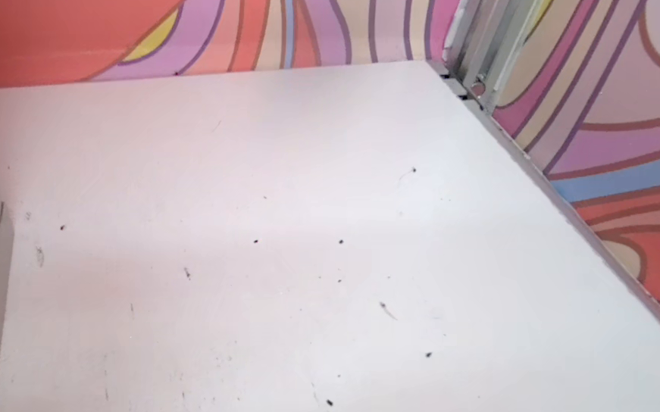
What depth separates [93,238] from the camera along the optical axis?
23.8cm

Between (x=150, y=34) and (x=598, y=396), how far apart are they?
0.337 metres

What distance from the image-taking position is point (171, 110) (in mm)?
337

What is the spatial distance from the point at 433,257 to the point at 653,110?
6.58 inches

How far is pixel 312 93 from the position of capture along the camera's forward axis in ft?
1.236

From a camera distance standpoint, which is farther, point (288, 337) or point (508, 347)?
point (508, 347)

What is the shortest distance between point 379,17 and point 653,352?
0.286 m

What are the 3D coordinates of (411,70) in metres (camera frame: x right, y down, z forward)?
(0.051, -0.089, 0.422)

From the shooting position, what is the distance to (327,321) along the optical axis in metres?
0.233

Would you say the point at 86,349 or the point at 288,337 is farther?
the point at 288,337

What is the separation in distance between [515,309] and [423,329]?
46 mm

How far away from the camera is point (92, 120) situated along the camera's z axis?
0.314 metres

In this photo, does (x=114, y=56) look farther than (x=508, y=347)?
Yes

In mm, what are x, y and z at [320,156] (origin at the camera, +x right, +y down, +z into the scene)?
(-9, -27, 325)

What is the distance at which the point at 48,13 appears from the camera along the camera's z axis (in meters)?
0.343

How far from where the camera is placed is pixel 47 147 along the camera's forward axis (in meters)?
0.286

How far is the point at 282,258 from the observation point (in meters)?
0.256
